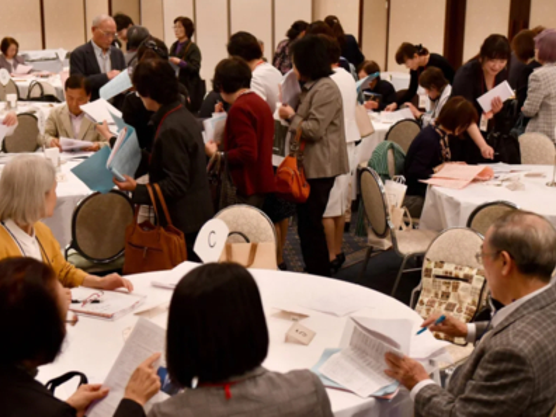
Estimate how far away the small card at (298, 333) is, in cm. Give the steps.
Edge pixels: (288, 329), (310, 342)
Physical span ≈ 9.2 cm
Span in pixels = √((310 − 288)² + (342 − 329)²) = 26 px
Focal length ≈ 780 px
Depth = focal length × physical span / span in pixels = 780 × 9.2 / 26 = 276.0 cm
